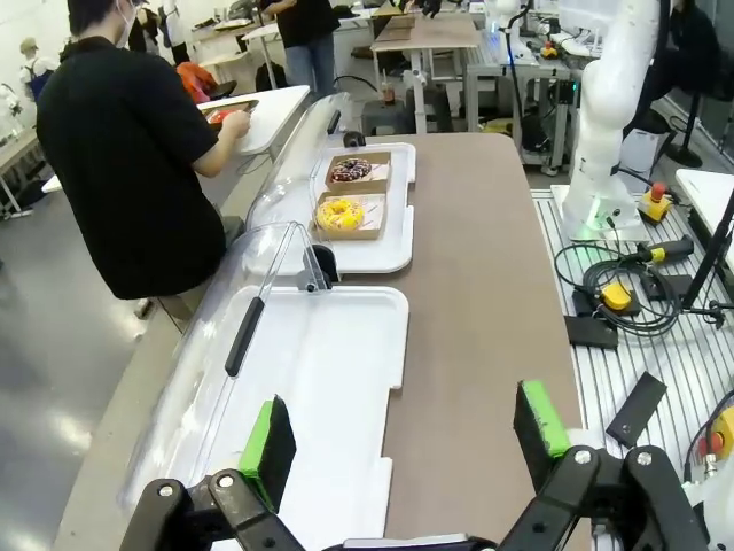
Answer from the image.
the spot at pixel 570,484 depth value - 8.1 cm.
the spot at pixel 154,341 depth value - 185.7 cm.
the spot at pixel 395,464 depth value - 47.9 cm.
